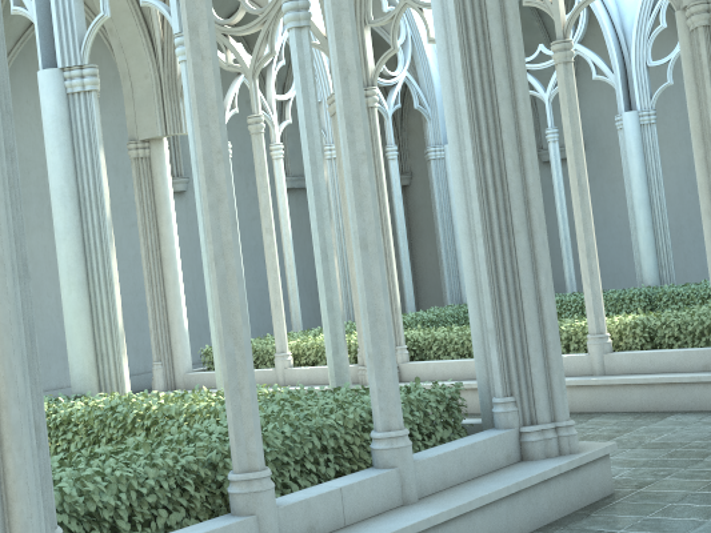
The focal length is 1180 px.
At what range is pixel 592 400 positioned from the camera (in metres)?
13.0

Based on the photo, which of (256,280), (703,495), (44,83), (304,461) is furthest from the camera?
(256,280)

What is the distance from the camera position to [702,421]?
38.0ft

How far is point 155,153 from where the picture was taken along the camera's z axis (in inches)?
677

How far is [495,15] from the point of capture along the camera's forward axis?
8431 millimetres

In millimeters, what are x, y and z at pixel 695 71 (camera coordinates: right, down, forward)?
(3436, -1988, 12330)

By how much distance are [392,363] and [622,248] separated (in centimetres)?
2022

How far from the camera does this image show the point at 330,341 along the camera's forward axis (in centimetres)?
957

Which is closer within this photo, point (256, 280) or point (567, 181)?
point (256, 280)

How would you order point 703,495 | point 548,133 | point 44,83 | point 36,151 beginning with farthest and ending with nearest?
point 548,133 → point 36,151 → point 44,83 → point 703,495

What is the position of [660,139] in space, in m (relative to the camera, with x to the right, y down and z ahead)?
(6.50, -2.74, 25.96)

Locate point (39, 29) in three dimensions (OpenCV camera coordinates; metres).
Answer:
(-3.10, -2.33, 11.35)

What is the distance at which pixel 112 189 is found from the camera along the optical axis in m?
22.3

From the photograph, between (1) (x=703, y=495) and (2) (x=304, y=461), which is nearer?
(2) (x=304, y=461)

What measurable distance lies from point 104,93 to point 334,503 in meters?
17.0

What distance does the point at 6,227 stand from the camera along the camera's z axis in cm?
482

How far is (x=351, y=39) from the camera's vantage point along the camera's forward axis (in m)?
7.26

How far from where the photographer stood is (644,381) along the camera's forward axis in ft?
41.3

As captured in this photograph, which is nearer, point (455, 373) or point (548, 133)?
point (455, 373)

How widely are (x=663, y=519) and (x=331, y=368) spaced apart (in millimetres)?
2916

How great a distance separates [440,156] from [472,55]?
15.2 m

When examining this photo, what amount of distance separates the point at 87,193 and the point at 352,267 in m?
4.66

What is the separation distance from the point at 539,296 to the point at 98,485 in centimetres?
375
